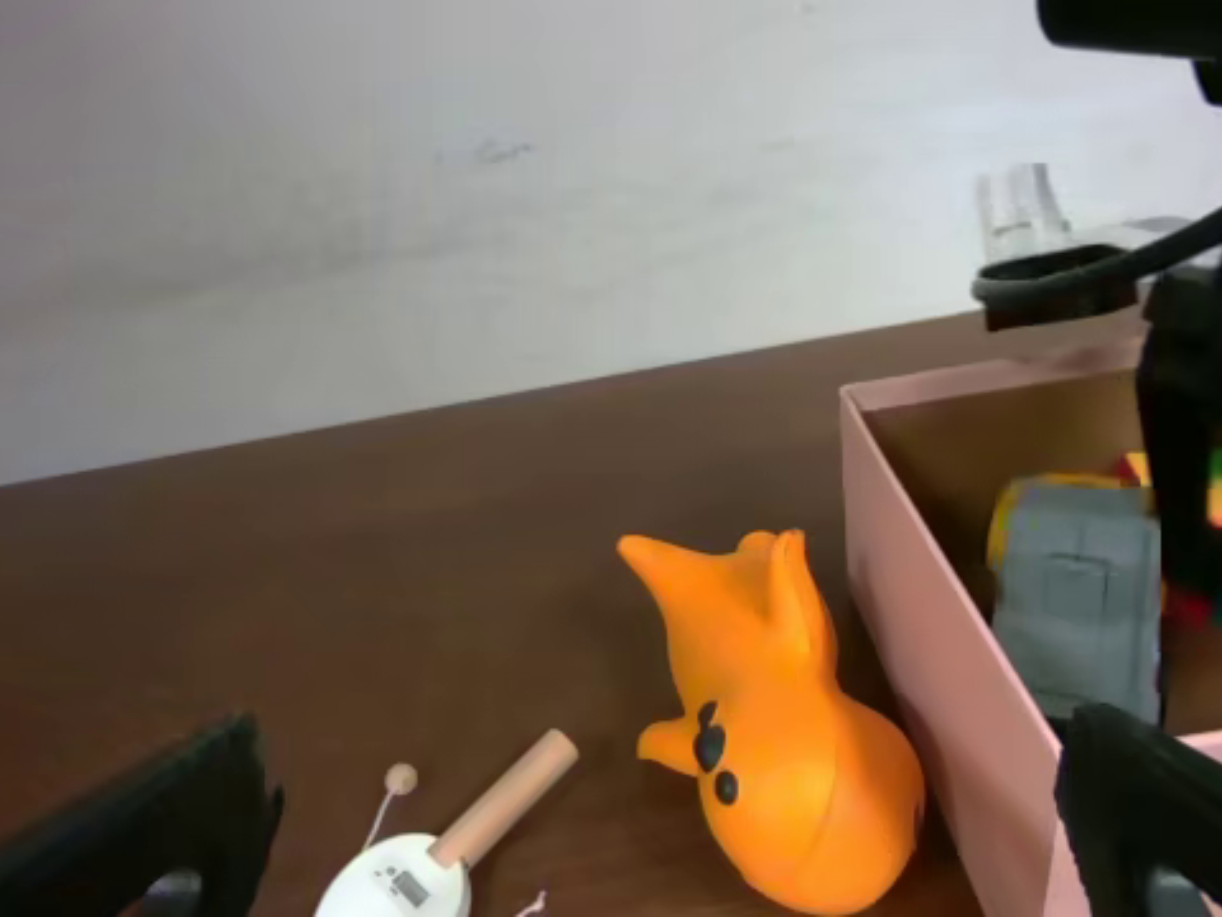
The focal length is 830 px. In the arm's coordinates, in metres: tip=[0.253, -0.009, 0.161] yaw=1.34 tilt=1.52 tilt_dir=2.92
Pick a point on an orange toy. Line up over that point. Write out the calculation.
Orange toy: pixel (800, 762)
Where the gripper would land: below the picture
Error right in the picture ≈ 0.020 m
Error up in the picture ≈ 0.089 m
Picture right, in the arm's axes = (cos(yaw), sin(yaw)) = (cos(1.34), sin(1.34)) = (0.229, 0.973)
Picture up, in the arm's axes = (-sin(yaw), cos(yaw)) = (-0.973, 0.229)
Move = error right × picture right + error up × picture up = 0.020 × (0.229, 0.973) + 0.089 × (-0.973, 0.229) = (-0.082, 0.040) m
New position = tip + move = (0.253, -0.009) + (-0.082, 0.040) = (0.171, 0.031) m
Length of the move = √((-0.082)² + 0.040²) = 0.091 m
Lined up before the move (within 0.02 m)? 0.091 ≥ 0.02, so no
